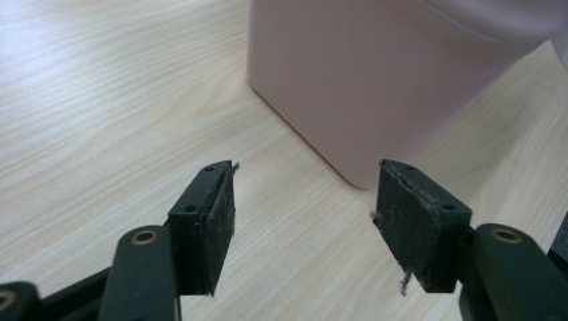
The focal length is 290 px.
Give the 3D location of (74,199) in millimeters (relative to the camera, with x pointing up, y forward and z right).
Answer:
(-24, 175, -127)

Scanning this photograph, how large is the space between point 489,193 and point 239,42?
0.834ft

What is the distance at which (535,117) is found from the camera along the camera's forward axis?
292 mm

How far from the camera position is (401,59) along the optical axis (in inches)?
5.18

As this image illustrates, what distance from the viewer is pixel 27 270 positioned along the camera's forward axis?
0.497 ft

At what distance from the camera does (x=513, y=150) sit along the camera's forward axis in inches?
10.29

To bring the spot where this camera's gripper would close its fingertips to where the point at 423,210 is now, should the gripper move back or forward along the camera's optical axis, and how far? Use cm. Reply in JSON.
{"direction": "back", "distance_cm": 3.8}

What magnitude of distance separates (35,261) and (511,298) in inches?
8.01

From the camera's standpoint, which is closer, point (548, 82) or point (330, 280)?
point (330, 280)

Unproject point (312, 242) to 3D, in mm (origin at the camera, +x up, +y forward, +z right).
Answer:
(-52, 185, 18)

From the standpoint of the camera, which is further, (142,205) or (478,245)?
(142,205)

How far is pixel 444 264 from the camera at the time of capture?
7.3 centimetres

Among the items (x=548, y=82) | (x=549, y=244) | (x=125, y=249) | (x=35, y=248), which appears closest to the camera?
(x=125, y=249)

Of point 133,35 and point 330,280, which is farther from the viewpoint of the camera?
point 133,35

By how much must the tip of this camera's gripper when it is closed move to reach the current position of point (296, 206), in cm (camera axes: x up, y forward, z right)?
(-2.4, 8.3, -0.1)

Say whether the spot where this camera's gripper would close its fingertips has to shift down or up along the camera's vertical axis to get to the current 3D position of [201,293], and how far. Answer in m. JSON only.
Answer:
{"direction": "down", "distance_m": 0.026}

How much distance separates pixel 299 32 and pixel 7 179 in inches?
7.72

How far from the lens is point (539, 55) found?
361mm

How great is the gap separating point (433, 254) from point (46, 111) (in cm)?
25.0

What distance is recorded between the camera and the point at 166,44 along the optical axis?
26.0 centimetres

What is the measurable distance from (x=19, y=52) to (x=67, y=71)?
0.041 metres

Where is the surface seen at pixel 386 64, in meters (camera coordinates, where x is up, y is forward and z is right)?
(0.046, 0.139, 0.049)

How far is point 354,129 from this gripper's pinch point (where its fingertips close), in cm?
7.8

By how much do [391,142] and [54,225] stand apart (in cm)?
19.9

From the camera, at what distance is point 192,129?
216 mm

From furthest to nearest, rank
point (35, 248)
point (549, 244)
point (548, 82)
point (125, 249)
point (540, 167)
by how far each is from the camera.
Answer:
1. point (548, 82)
2. point (540, 167)
3. point (549, 244)
4. point (35, 248)
5. point (125, 249)

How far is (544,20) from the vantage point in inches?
4.11
